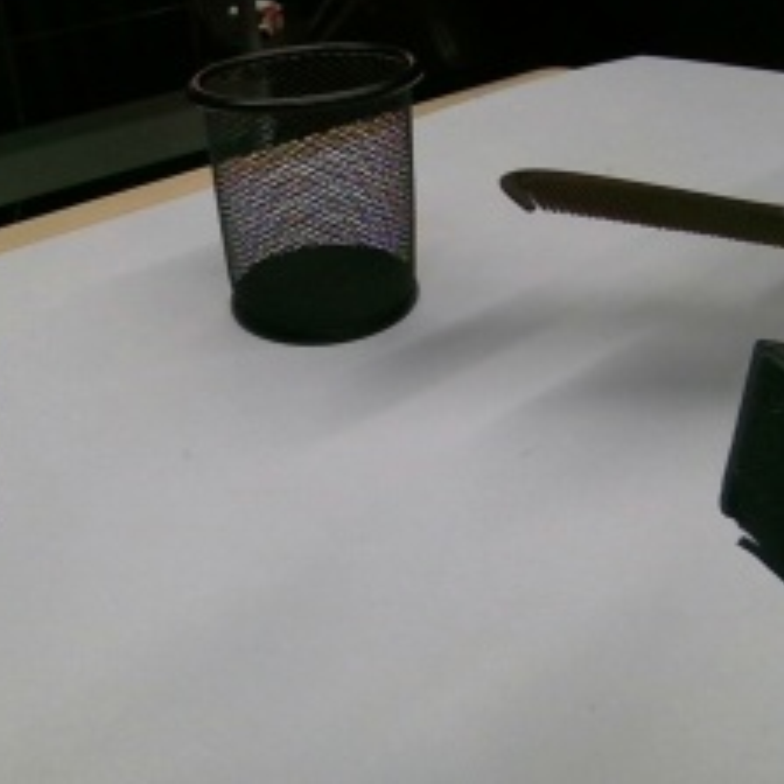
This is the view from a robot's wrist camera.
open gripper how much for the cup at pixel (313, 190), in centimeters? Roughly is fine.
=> approx. 8 cm
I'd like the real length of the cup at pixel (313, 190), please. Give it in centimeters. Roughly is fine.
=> approx. 12 cm
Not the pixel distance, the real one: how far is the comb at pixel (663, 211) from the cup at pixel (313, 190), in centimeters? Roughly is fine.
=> approx. 12 cm
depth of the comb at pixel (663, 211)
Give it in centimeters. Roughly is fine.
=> approx. 25 cm
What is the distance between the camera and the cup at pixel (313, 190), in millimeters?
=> approx. 279 mm
